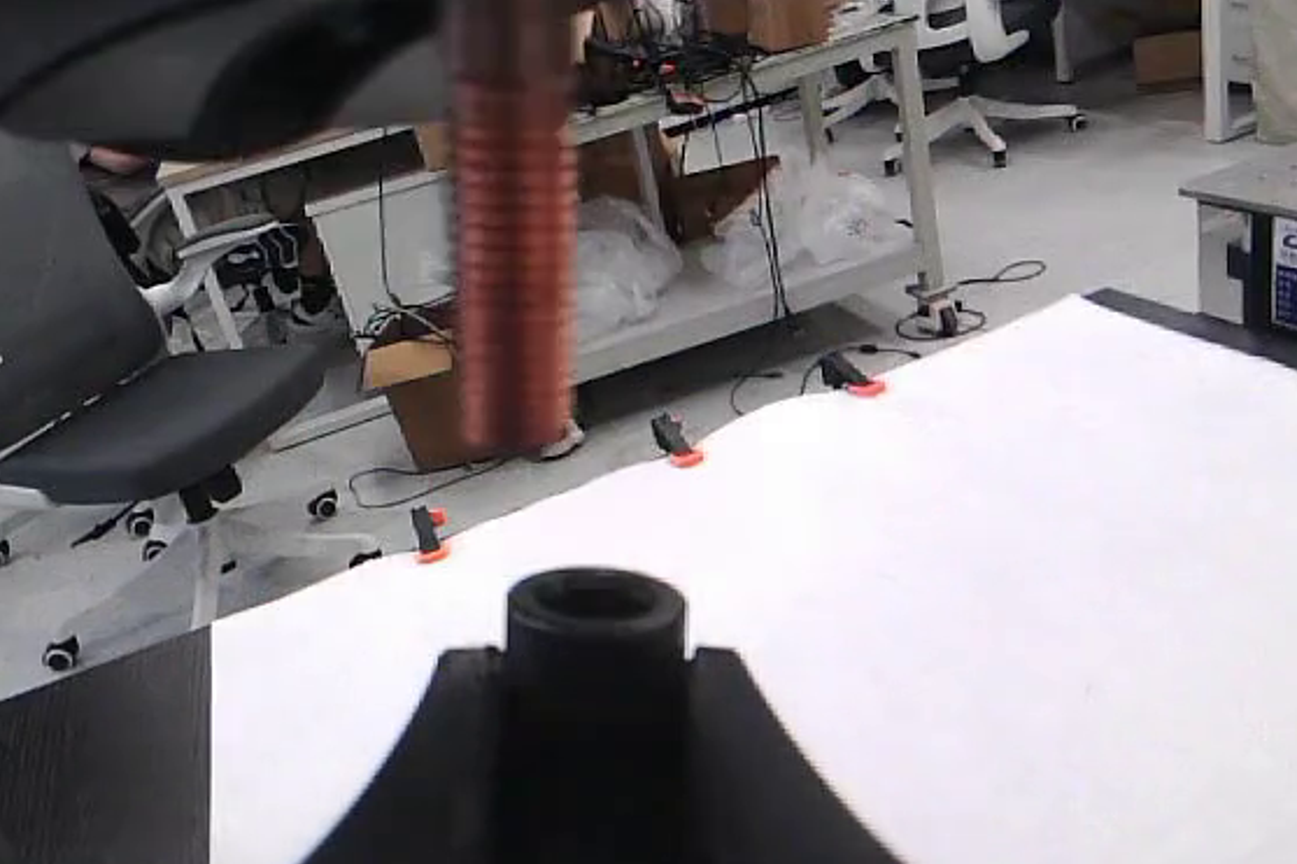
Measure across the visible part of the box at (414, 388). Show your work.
Real size ≈ 36.6 cm
Opposite edges: (397, 325), (437, 469)
Apparent size = sqrt((437 - 397)^2 + (469 - 325)^2) = 149 px
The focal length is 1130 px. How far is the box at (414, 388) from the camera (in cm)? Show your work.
Distance from the camera = focal length * real size / apparent size = 1130 * 36.6 / 149 = 277.6 cm
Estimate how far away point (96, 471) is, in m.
2.02
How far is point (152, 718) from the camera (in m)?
0.60
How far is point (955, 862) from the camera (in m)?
0.39
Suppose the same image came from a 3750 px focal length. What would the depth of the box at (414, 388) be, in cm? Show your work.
Distance from the camera = focal length * real size / apparent size = 3750 * 36.6 / 149 = 921.1 cm
